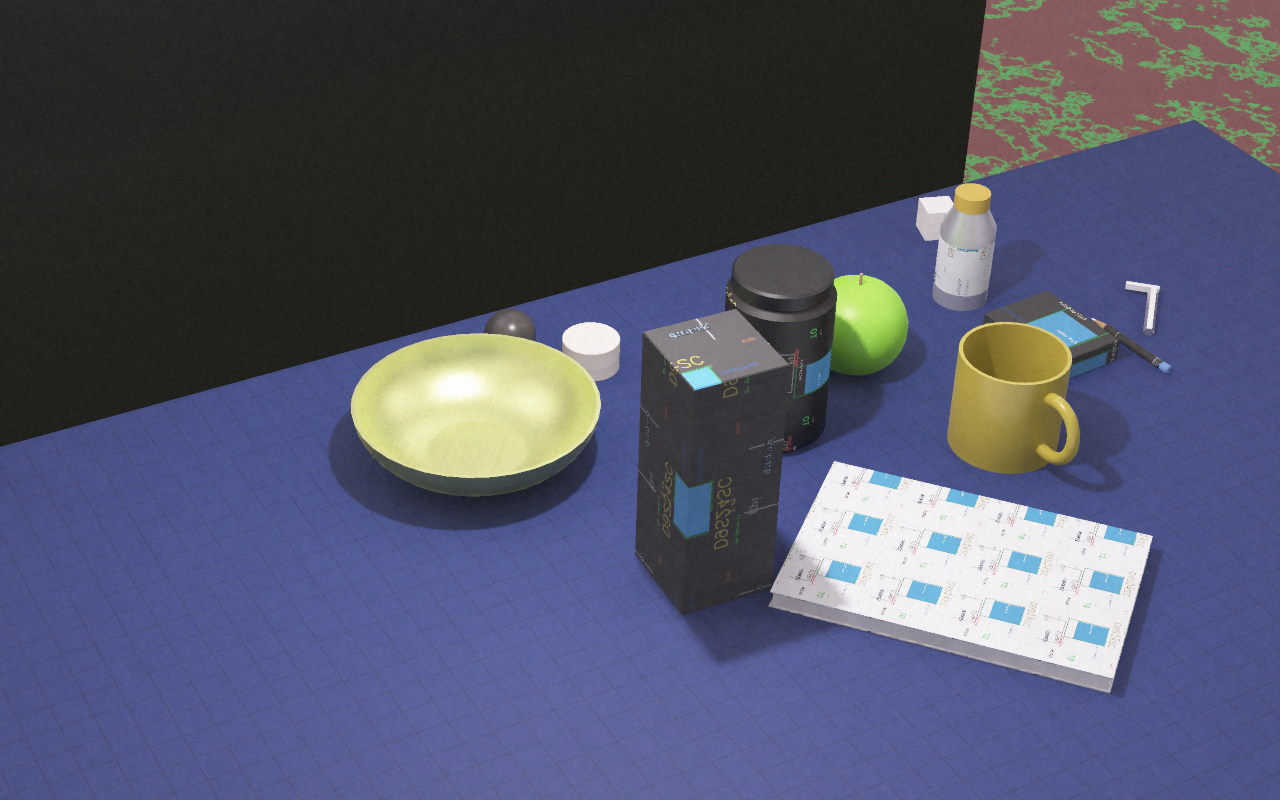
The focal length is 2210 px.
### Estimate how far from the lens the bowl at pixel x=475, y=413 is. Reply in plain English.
Depth: 6 ft.

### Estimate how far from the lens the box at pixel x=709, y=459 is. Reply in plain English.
Depth: 5 ft.

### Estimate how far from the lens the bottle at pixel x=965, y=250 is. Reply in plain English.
Depth: 6 ft.

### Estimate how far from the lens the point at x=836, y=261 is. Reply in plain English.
Depth: 6 ft.

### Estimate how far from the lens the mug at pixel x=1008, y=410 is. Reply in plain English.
Depth: 5 ft.

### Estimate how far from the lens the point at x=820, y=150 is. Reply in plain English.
Depth: 8 ft.

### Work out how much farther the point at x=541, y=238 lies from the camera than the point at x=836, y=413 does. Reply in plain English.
Approximately 2 ft.

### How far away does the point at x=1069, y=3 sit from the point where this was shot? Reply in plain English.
About 14 ft.

